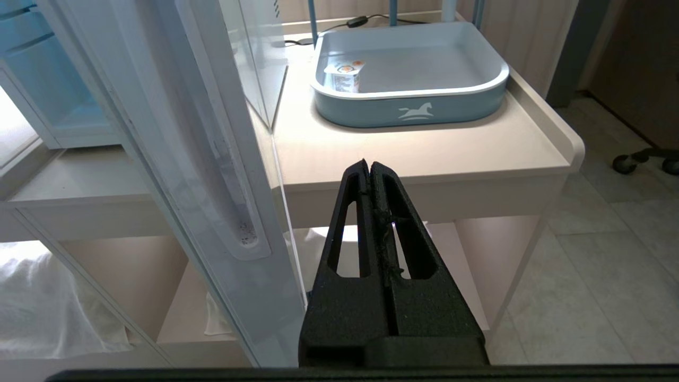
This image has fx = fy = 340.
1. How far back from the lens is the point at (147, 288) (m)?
About 0.822 m.
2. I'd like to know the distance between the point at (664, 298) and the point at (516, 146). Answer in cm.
About 127.4 cm.
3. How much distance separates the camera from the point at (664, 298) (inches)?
About 48.4 in.
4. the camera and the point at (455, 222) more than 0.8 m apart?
Yes.
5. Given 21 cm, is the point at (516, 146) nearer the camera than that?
No.
